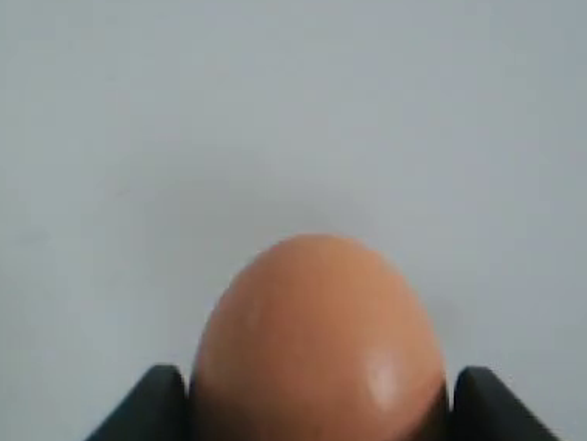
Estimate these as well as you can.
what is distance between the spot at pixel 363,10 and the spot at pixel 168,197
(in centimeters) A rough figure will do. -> Looks like 18 centimeters.
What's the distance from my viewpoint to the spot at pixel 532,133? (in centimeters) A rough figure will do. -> The depth is 39 centimeters.
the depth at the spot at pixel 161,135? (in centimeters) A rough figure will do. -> The spot at pixel 161,135 sits about 49 centimeters away.
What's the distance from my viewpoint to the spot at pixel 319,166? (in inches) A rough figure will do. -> The camera is 18 inches from the spot at pixel 319,166.
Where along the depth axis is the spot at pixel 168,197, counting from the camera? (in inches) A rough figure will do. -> Its depth is about 20 inches.
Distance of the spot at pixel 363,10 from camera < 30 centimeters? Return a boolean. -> False
